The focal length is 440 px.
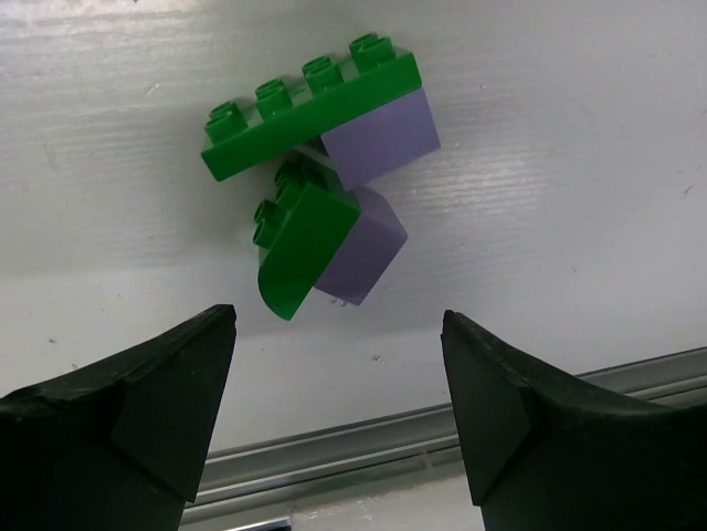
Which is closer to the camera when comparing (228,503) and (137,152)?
(137,152)

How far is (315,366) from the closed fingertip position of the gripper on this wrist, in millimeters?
70

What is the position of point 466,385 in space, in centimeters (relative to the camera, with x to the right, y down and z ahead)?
(3.0, 3.1, 11.5)

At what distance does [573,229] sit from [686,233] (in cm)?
6.4

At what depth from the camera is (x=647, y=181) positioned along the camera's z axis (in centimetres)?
18.8

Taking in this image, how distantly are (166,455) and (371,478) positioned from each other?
0.207 metres

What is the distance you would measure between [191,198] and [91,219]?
0.036m

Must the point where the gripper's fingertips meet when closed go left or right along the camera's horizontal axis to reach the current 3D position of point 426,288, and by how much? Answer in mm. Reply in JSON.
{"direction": "right", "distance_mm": 39}

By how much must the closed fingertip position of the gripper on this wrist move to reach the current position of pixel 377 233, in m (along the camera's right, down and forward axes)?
(0.014, -0.028, -0.008)

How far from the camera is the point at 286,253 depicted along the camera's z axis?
0.138 m

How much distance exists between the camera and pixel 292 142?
0.121m

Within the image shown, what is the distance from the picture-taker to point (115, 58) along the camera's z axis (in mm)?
128

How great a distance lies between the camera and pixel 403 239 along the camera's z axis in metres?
0.144

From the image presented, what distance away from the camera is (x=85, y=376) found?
0.085 meters

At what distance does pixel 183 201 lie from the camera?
0.155 metres

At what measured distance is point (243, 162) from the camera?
0.398ft

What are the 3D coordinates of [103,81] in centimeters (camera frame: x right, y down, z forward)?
(-7.6, -5.7, 13.1)

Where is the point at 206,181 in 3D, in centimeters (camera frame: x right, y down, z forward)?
(-5.2, -3.1, 15.3)

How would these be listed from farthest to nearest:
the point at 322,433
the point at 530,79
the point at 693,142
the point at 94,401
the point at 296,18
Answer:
the point at 322,433
the point at 693,142
the point at 530,79
the point at 296,18
the point at 94,401

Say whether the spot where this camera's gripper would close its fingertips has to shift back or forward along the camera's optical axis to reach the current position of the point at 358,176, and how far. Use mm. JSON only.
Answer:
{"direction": "back", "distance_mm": 20}

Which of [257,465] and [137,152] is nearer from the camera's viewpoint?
[137,152]

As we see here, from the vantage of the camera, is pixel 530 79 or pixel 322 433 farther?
pixel 322 433

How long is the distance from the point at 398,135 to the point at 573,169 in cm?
9.4

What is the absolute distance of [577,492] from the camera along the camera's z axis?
0.204 feet

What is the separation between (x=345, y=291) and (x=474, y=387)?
5.9 cm

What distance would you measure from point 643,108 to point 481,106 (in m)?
0.069

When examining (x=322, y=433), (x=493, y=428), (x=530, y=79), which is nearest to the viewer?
(x=493, y=428)
